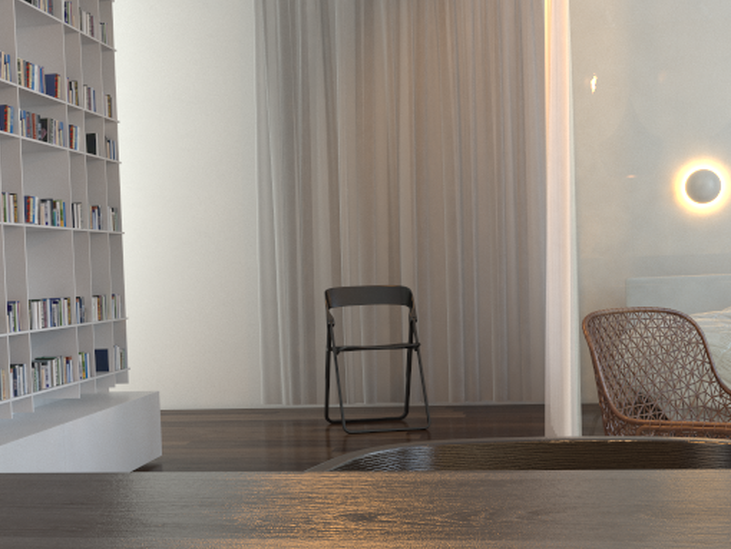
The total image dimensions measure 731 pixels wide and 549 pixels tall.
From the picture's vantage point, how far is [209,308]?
8115mm

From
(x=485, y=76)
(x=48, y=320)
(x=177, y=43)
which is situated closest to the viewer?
(x=48, y=320)

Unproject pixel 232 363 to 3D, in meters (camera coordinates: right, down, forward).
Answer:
(-0.85, 0.57, 8.10)

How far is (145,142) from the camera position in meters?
8.15

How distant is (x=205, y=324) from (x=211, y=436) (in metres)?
1.52

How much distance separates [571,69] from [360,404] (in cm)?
383

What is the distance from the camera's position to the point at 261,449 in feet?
20.2

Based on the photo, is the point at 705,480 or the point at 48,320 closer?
the point at 705,480

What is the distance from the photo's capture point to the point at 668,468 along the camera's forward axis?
1321mm

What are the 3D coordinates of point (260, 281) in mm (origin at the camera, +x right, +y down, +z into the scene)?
(-646, 44, 7735)

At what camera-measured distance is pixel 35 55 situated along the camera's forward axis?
517cm

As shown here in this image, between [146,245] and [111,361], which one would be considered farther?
[146,245]

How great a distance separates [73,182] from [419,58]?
2.85m

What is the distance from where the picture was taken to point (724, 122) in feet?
14.8

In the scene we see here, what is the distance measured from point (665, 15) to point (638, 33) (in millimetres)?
108

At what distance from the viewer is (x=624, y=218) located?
4564mm

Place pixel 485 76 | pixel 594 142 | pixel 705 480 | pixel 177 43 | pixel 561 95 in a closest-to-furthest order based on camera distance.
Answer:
1. pixel 705 480
2. pixel 594 142
3. pixel 561 95
4. pixel 485 76
5. pixel 177 43

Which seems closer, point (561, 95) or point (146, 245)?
point (561, 95)

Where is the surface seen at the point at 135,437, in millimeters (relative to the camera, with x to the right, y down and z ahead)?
(-1010, 717, 5483)

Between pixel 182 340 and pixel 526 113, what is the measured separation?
2.58 meters

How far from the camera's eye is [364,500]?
3.15 feet

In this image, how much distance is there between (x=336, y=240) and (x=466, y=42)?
137 centimetres

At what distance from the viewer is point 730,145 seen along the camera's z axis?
4522 millimetres
